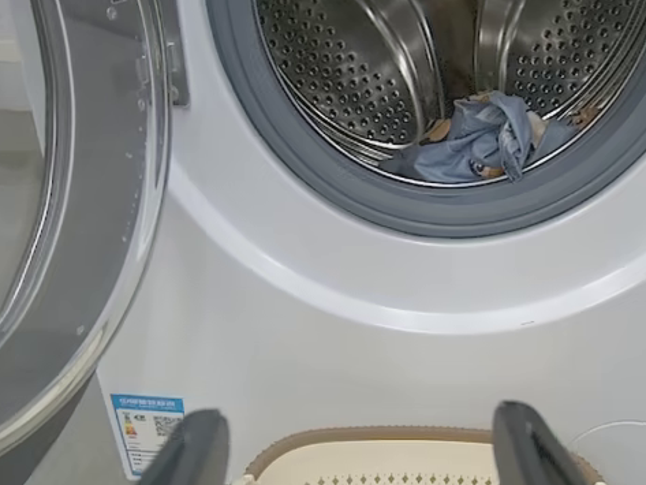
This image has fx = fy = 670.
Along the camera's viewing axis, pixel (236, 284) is 49.9 cm out.
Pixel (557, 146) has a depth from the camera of 47.2 cm.
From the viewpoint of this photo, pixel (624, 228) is 46.6 cm away.
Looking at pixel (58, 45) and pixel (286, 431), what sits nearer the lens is pixel (58, 45).
